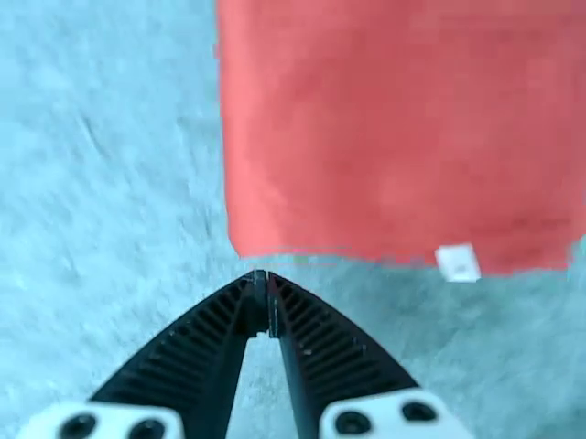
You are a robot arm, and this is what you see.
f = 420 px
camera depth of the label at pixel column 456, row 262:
8 in.
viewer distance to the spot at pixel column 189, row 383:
3 in.
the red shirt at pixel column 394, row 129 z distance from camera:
8 in.
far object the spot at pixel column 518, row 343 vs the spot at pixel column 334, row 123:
The spot at pixel column 518, row 343.
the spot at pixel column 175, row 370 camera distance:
3 in.
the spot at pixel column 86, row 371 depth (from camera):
9 in.
